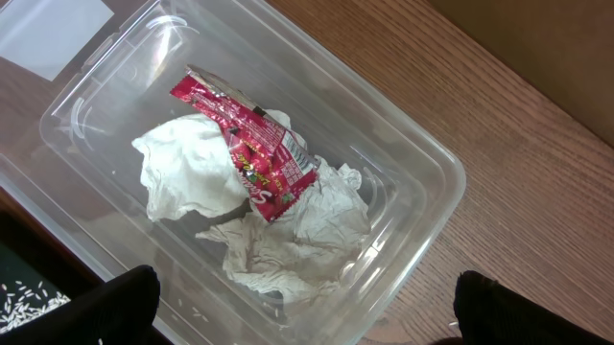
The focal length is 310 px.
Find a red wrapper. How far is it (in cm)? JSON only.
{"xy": [273, 163], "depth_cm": 24.9}
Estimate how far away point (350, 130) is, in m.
0.287
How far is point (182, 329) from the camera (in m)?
0.274
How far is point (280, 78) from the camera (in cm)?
29.4
